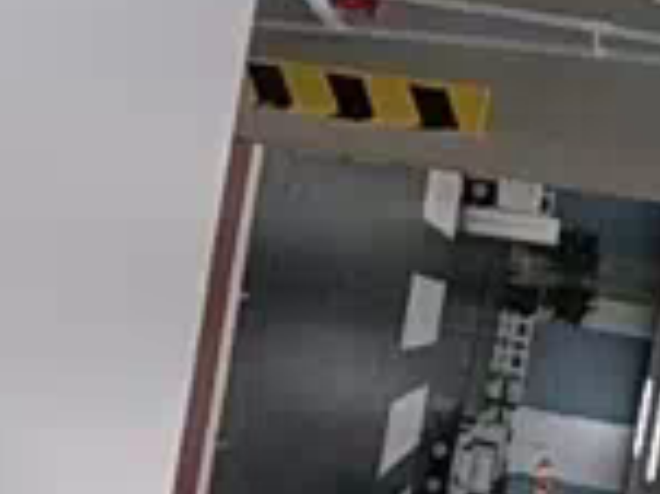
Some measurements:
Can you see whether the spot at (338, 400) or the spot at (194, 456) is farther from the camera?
the spot at (338, 400)

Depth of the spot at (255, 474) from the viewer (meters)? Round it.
roughly 3.9 meters

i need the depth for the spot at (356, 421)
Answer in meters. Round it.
roughly 5.6 meters

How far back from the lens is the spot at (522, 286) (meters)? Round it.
roughly 14.0 meters

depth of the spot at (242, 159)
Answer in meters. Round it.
roughly 3.0 meters

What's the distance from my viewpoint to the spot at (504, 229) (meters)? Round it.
roughly 9.0 meters

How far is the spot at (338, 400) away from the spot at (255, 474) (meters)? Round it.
roughly 1.3 meters

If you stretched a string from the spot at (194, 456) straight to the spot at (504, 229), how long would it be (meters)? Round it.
roughly 6.3 meters

